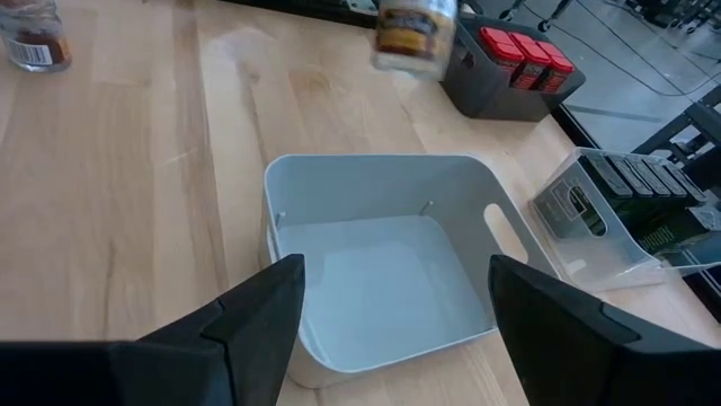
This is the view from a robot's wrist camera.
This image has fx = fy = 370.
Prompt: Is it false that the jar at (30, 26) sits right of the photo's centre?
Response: Yes

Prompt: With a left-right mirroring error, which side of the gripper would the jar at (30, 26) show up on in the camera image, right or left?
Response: Right

